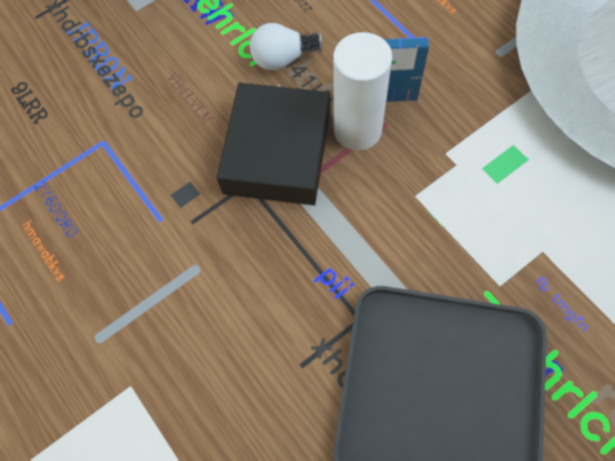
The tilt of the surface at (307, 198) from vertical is 0°.
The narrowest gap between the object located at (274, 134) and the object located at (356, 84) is 4 mm.
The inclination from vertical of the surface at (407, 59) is 0°.
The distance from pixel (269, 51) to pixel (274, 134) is 72 mm.
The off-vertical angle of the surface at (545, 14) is 72°.
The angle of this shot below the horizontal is 68°.
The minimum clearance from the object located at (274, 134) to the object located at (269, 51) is 25 mm.
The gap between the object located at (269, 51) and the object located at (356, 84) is 48 mm.
